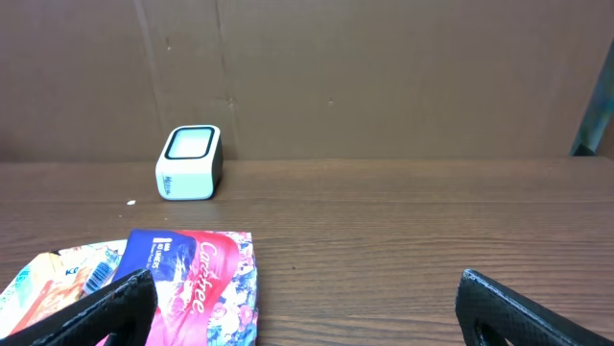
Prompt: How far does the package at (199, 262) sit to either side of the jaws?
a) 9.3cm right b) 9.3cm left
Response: b

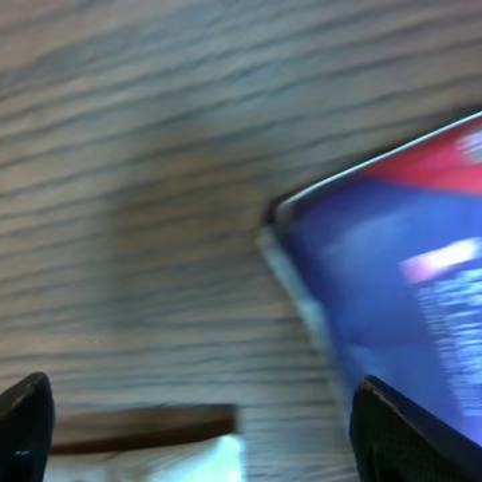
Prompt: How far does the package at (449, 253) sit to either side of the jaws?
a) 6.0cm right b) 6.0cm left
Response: a

